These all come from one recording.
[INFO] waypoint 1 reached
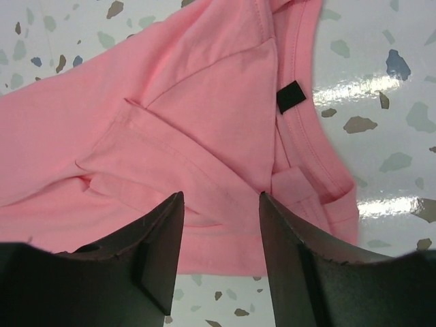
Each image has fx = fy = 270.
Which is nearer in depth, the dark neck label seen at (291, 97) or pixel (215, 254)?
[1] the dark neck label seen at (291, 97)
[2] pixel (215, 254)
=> 1
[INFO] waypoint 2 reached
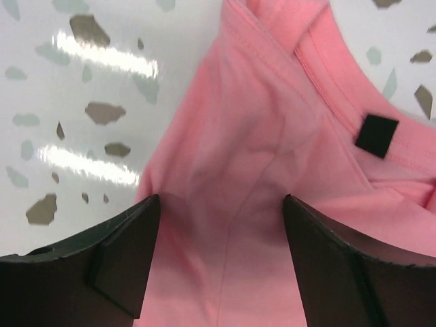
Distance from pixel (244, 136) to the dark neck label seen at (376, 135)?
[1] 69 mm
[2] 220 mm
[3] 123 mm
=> 1
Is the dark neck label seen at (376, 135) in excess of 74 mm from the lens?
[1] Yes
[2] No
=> 1
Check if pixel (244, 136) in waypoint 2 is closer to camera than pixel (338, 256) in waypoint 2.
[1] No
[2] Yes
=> 1
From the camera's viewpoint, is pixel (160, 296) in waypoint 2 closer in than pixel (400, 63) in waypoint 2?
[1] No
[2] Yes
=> 1
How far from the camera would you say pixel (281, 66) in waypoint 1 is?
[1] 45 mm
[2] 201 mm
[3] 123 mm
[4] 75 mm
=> 2
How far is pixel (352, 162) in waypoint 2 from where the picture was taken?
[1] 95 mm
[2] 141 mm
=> 2
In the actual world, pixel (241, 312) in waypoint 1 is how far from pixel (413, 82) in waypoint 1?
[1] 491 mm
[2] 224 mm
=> 2
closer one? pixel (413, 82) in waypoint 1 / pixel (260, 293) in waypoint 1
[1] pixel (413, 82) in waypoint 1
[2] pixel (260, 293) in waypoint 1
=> 1
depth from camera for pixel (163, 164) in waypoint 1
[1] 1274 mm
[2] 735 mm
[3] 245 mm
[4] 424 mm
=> 3
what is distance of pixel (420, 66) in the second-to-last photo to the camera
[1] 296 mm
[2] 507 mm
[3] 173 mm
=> 3
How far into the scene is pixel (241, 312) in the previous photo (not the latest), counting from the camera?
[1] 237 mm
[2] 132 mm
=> 1
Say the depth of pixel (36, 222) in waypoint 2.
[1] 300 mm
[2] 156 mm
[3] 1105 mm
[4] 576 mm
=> 2
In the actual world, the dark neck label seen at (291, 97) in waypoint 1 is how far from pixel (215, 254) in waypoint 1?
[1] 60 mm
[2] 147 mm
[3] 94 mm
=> 2
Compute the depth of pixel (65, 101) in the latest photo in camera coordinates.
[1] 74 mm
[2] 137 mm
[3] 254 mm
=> 2
